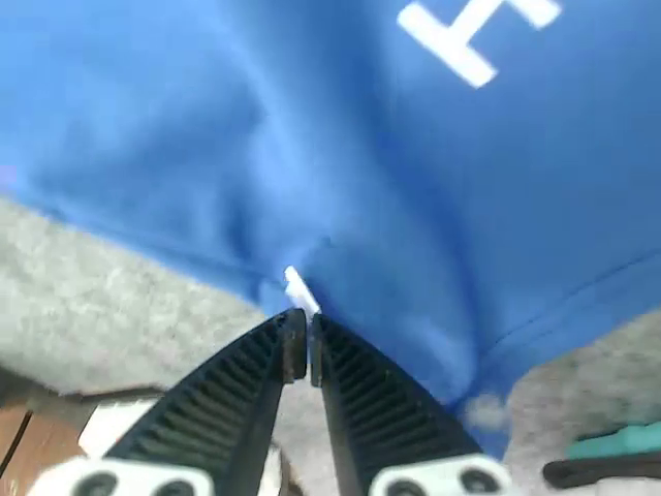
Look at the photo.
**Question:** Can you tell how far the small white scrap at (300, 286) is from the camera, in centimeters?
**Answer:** Roughly 13.6 centimeters.

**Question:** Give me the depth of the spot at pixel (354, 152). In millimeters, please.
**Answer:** Roughly 114 millimeters.

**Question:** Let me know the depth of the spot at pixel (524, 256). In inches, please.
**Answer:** Roughly 5.1 inches.

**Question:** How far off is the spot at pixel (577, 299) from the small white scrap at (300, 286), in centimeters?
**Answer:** Roughly 8.0 centimeters.

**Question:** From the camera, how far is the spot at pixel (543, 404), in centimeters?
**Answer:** Roughly 17.3 centimeters.

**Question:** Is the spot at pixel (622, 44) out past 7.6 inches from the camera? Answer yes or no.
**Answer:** No.

